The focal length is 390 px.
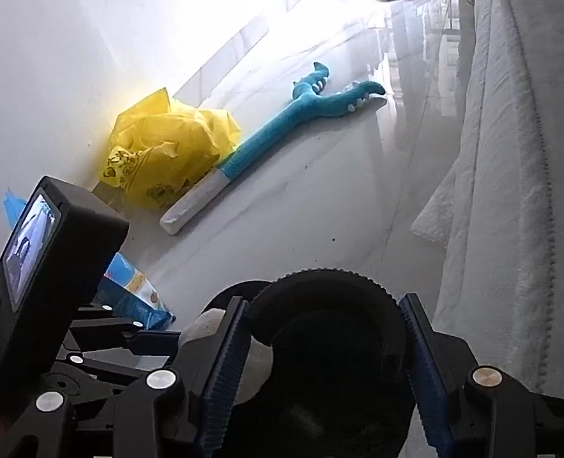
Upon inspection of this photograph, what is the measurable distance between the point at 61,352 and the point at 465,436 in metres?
0.179

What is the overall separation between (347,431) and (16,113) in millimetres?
866

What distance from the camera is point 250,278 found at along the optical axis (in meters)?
0.733

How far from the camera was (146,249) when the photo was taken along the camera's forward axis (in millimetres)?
862

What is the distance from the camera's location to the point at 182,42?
3.524 ft

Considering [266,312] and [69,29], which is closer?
[266,312]

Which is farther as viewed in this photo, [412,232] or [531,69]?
[412,232]

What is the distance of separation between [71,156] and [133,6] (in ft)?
1.430

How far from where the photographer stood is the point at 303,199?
32.03 inches

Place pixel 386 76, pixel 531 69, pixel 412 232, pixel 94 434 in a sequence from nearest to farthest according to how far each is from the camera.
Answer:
pixel 94 434 < pixel 531 69 < pixel 412 232 < pixel 386 76

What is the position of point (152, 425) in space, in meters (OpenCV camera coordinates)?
(-0.025, 0.037, 0.065)

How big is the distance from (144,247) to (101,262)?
0.763 metres

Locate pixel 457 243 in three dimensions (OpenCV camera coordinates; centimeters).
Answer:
(11.8, 1.1, 24.9)

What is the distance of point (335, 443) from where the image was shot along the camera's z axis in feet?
1.570

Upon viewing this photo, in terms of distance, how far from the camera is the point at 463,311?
0.633 feet

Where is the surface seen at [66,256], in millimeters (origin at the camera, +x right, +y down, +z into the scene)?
(-84, 12, 137)

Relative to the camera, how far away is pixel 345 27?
128.7cm

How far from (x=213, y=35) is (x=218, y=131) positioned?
1.697ft

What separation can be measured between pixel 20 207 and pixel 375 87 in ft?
2.799

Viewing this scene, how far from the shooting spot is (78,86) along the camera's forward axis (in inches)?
31.97

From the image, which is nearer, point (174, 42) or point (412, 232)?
point (412, 232)

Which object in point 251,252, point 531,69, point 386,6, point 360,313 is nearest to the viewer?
point 360,313

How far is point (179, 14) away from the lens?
1.037 meters
